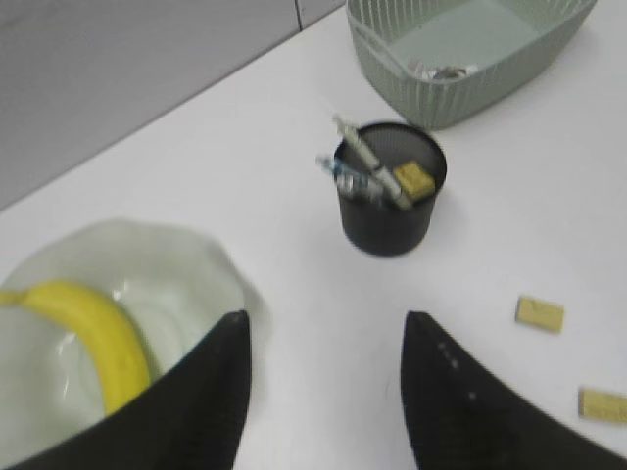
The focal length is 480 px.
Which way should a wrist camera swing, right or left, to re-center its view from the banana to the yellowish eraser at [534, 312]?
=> right
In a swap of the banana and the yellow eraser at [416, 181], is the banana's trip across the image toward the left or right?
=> right
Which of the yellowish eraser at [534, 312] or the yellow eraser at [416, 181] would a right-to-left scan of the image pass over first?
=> the yellowish eraser
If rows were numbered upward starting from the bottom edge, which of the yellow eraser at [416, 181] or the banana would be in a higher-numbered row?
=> the yellow eraser
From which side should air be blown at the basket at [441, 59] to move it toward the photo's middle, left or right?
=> right
